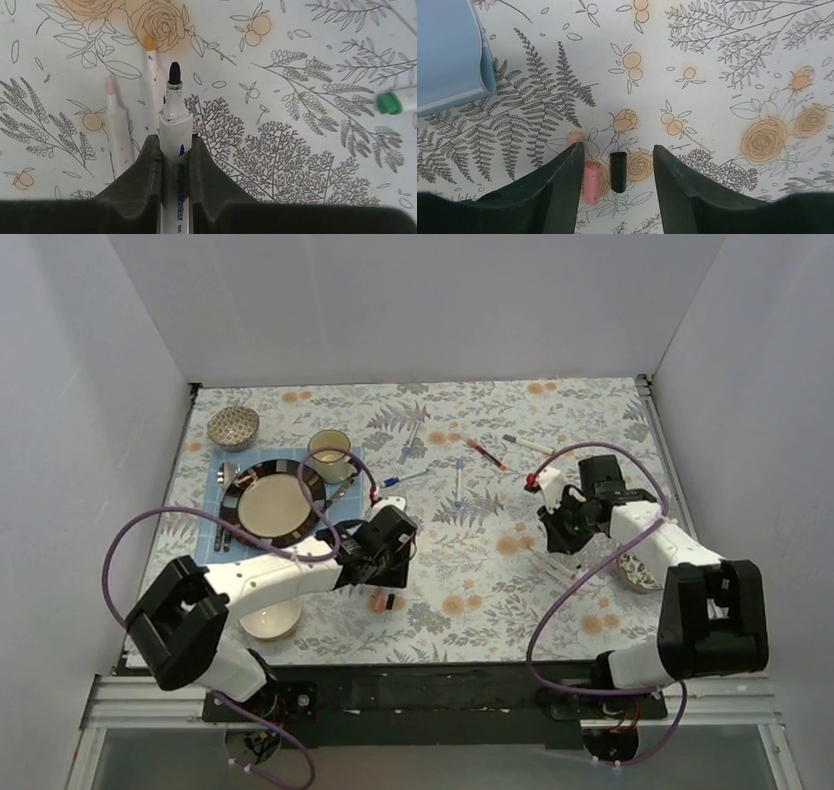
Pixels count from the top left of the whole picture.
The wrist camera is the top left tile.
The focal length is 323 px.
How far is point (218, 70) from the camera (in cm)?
17.2
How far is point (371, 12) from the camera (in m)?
0.160
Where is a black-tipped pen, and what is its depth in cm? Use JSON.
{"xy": [174, 118], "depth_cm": 11.9}
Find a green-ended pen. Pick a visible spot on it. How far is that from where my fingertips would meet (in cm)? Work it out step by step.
Where the fingertips would meet: pixel (177, 143), depth ≈ 14.9 cm
Green-ended pen: pixel (409, 99), depth ≈ 16.6 cm
Ahead = object depth - fingertip depth = 16.6 - 14.9 = 1.7 cm
Right of the fingertips ≈ 12.1 cm
Down from the fingertips ≈ -2.0 cm
Straight-line distance = sqrt(ahead^2 + right^2 + down^2) = sqrt(1.7^2 + 12.1^2 + (-2.0)^2) = 12.4 cm
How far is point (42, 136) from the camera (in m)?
0.187
